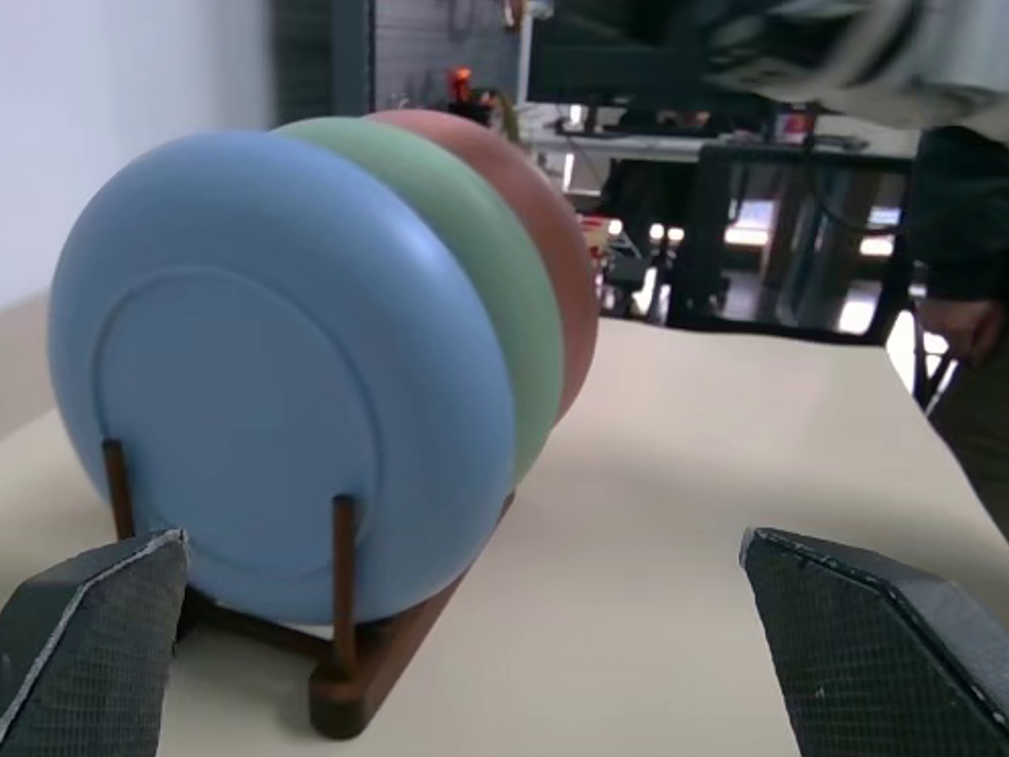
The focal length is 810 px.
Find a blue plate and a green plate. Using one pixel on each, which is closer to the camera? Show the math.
Blue plate: at (281, 346), depth ~ 25.2 cm
Green plate: at (439, 187), depth ~ 29.3 cm
Comparison: 25.2 < 29.3
Closer: blue plate
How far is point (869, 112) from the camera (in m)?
0.363
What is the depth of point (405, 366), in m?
0.241
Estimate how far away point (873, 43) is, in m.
0.331
